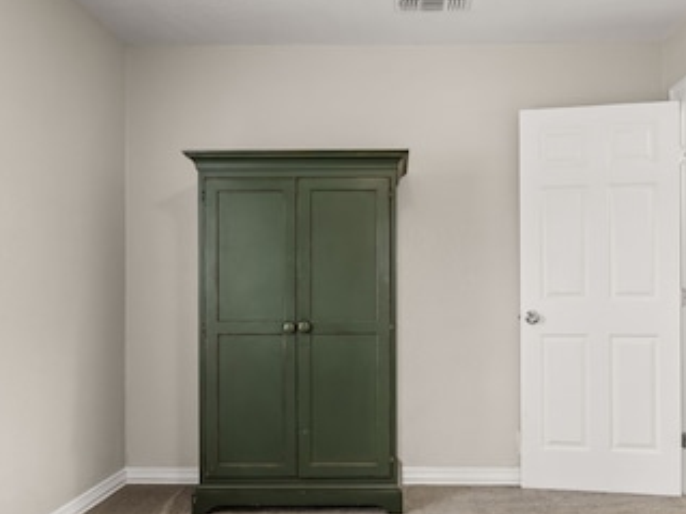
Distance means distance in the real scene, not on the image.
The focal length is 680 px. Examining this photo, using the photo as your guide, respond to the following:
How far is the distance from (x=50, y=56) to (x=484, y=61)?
222cm

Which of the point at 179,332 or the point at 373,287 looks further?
the point at 179,332

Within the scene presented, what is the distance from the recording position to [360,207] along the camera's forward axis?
3.33 m

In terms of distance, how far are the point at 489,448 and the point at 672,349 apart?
3.67 feet

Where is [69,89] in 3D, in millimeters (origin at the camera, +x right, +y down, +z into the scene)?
(-1279, -785, 3380)

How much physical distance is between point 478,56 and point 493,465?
230 cm

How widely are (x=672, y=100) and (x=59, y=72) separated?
309cm

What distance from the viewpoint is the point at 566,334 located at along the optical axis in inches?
141

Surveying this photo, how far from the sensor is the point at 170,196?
397 centimetres

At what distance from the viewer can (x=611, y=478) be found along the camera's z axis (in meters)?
3.46

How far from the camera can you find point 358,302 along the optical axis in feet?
10.9

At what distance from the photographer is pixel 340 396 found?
331 cm

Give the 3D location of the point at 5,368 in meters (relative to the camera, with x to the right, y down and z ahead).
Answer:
(-1.32, 0.45, 2.77)

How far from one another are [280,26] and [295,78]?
338 mm

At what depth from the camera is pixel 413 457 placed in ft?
12.4

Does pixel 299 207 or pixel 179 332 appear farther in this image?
pixel 179 332

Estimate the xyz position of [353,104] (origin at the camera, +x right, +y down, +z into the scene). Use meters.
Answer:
(0.07, -0.85, 3.91)

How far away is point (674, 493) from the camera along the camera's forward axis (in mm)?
3382

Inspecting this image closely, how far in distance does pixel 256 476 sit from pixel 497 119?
232 centimetres

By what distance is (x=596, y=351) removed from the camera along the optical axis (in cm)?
353
